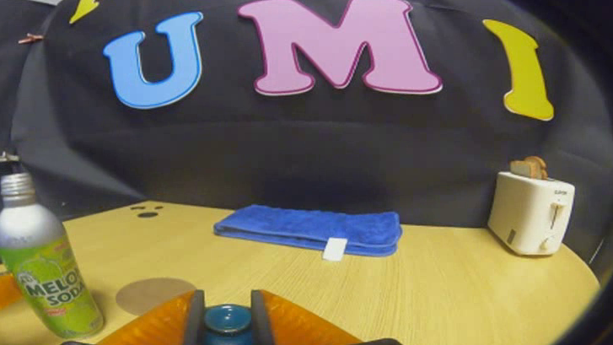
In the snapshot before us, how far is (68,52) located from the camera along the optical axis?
1.299 ft

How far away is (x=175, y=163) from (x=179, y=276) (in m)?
0.417

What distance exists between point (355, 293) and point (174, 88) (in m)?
0.591

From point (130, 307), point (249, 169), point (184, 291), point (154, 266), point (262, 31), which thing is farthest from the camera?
point (249, 169)

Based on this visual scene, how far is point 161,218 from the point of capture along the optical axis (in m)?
0.507

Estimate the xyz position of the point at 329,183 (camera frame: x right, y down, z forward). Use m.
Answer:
(0.049, 0.025, 0.541)

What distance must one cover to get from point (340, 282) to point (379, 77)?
39.7cm

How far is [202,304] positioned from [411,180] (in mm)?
475

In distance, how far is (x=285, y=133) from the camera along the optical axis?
0.521m

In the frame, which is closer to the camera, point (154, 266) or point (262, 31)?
point (154, 266)

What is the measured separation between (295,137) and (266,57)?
0.652 ft

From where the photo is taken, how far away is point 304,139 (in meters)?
0.518

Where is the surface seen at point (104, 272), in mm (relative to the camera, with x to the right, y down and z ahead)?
(-270, 154, 242)

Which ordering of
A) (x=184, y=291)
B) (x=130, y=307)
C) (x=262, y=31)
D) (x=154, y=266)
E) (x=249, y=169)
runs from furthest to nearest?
(x=249, y=169)
(x=262, y=31)
(x=154, y=266)
(x=184, y=291)
(x=130, y=307)

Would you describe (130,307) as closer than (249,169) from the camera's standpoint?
Yes

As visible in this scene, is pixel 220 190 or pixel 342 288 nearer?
pixel 342 288

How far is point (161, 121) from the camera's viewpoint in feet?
1.843

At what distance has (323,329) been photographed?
0.091 metres

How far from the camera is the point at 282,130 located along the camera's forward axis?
520mm

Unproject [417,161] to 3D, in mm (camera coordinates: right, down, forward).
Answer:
(233, -34, 475)

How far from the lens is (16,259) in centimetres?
7.1

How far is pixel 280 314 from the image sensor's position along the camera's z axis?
10.5cm

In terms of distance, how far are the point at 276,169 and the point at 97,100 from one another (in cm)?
56.3
